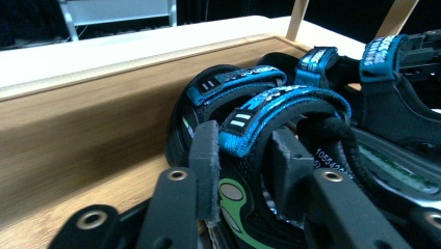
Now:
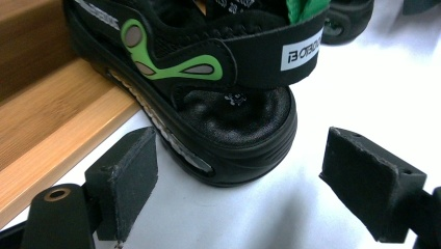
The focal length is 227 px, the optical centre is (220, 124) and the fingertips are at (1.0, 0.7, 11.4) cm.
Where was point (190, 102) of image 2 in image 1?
out of view
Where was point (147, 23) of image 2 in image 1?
[252, 198]
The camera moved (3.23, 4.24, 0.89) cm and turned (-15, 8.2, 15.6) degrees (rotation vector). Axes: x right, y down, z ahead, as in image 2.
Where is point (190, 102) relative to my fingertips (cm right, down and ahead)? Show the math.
In image 1: out of view, so can't triangulate
Depth by eye ≈ 11.4 cm
Right of the camera = (x − centre x) × depth / focal length = (190 − 220) × 11.4 / 227 = -1.5 cm
Down from the camera = (y − centre y) × depth / focal length = (102 − 124) × 11.4 / 227 = -1.1 cm
Offset = (right, down, depth) − fingertips = (-1.5, -1.1, 11.4) − (1.0, 0.7, 11.4) = (-2.5, -1.8, 0.0) cm
Is that point where the fingertips would close? maybe
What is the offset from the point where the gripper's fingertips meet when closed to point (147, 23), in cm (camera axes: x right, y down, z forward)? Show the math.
In image 1: (252, 198)
Lens distortion: small
Without the rotation = (252, 198) rotated by (15, -8.2, -15.6) degrees = (229, 130)
Parallax in y = 130 − 23 = 107 px
Pixels from centre = 130 − 124 = 6 px
Depth = (focal length × move down − pixels from centre × move ahead) / parallax = (227 × 4.24 − 6 × 0.89) / 107 = (962.48 − 5.34) / 107 = 957.14 / 107 = 8.9 cm
Right of the camera = (x − centre x) × depth / focal length = (147 − 220) × 8.9 / 227 = -2.9 cm
Down from the camera = (y − centre y) × depth / focal length = (23 − 124) × 8.9 / 227 = -4.0 cm
Offset = (right, down, depth) − fingertips = (-2.9, -4.0, 8.9) − (1.0, 0.7, 11.4) = (-3.9, -4.7, -2.5) cm
Is that point where the fingertips would close? no
